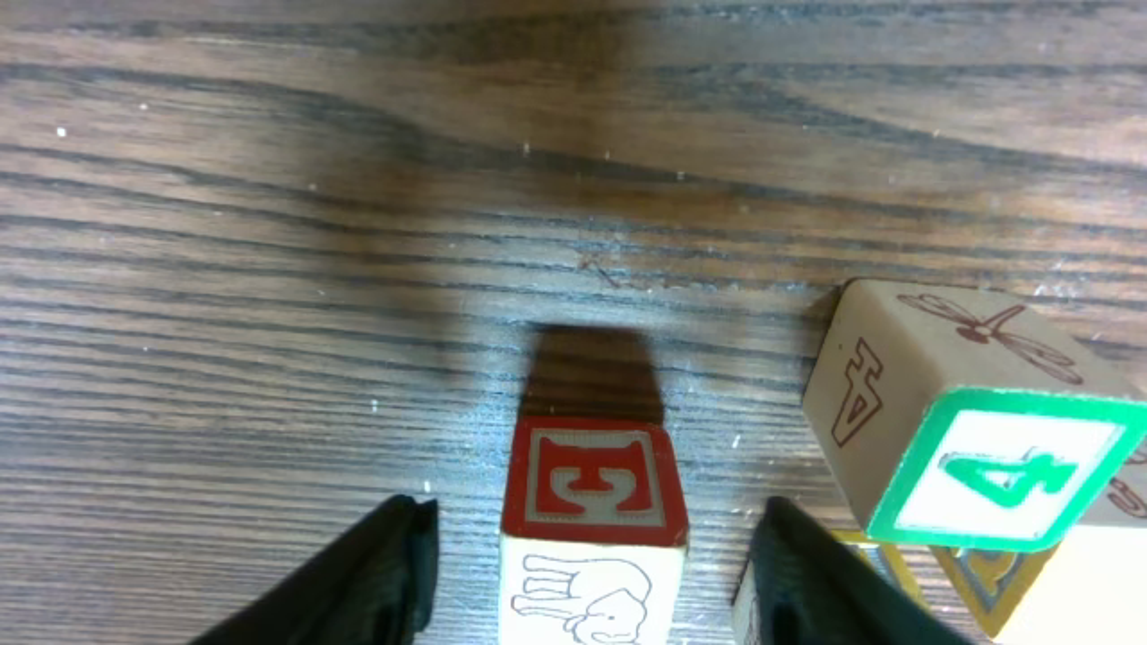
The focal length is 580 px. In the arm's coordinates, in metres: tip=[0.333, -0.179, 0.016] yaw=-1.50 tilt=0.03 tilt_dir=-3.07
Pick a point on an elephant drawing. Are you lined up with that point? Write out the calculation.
Elephant drawing: at (583, 592)
Going straight down, the gripper lands at: (570, 530)
Offset right in the image ≈ 0.002 m
Offset up in the image ≈ -0.008 m
Image right, in the arm's axes = (cos(yaw), sin(yaw)) = (cos(-1.50), sin(-1.50)) = (0.071, -0.997)
Image up, in the arm's axes = (-sin(yaw), cos(yaw)) = (0.997, 0.071)
Move = offset right × image right + offset up × image up = 0.002 × (0.071, -0.997) + (-0.008) × (0.997, 0.071) = (-0.008, -0.003) m
Goal = tip + move = (0.333, -0.179) + (-0.008, -0.003) = (0.325, -0.182) m
Length of the move = √((-0.008)² + (-0.003)²) = 0.009 m
Lined up (within 0.02 m)? 0.009 < 0.02, so yes
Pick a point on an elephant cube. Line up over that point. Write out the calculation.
Elephant cube: at (595, 522)
Going straight down, the gripper lands at: (570, 530)
Offset right in the image ≈ 0.004 m
Offset up in the image ≈ 0.003 m
Image right, in the arm's axes = (cos(yaw), sin(yaw)) = (cos(-1.50), sin(-1.50)) = (0.071, -0.997)
Image up, in the arm's axes = (-sin(yaw), cos(yaw)) = (0.997, 0.071)
Move = offset right × image right + offset up × image up = 0.004 × (0.071, -0.997) + 0.003 × (0.997, 0.071) = (0.003, -0.004) m
Goal = tip + move = (0.333, -0.179) + (0.003, -0.004) = (0.336, -0.183) m
Length of the move = √(0.003² + (-0.004)²) = 0.005 m
Lined up already (within 0.02 m)? 0.005 < 0.02, so yes
